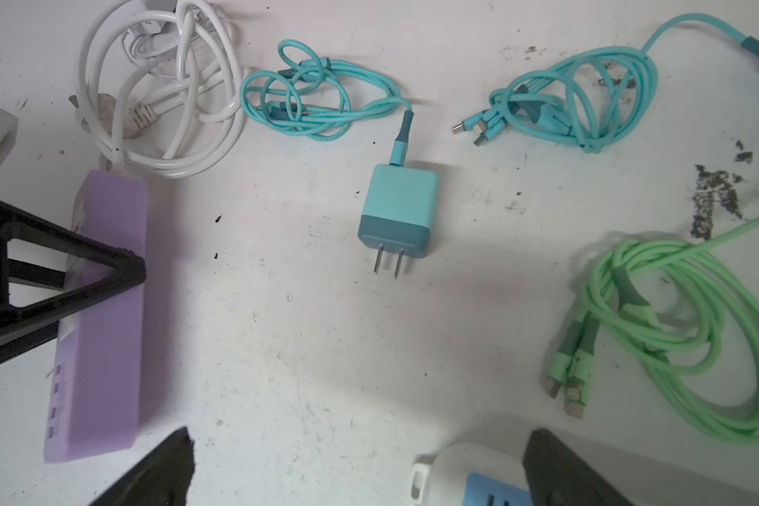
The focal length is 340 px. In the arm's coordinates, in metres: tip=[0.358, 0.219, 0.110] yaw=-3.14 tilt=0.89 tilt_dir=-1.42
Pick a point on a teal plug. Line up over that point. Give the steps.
Teal plug: pixel (398, 212)
Where the gripper would land: (393, 430)
Error right in the picture: about 0.009 m
Error up in the picture: about 0.107 m
Picture right, in the arm's axes = (cos(yaw), sin(yaw)) = (cos(-3.14), sin(-3.14)) = (-1.000, -0.002)
Picture up, in the arm's axes = (-sin(yaw), cos(yaw)) = (0.002, -1.000)
Move = error right * picture right + error up * picture up = 0.009 * (-1.000, -0.002) + 0.107 * (0.002, -1.000) = (-0.009, -0.107) m
Target = tip + move = (0.358, 0.219) + (-0.009, -0.107) = (0.349, 0.112) m
Length of the move = sqrt((-0.009)^2 + (-0.107)^2) = 0.107 m
Lined up to begin with (within 0.02 m)? 0.107 >= 0.02, so no
